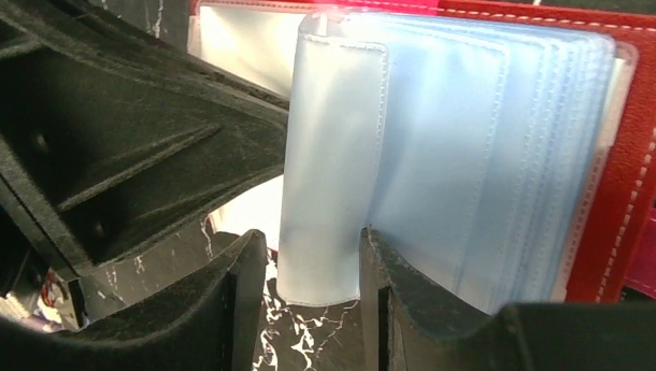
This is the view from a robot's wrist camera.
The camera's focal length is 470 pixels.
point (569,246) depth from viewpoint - 0.108m.
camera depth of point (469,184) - 0.117m.
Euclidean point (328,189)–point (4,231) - 0.085m.
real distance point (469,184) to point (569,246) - 0.027m.
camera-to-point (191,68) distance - 0.135m.
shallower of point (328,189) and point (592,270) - Point (592,270).
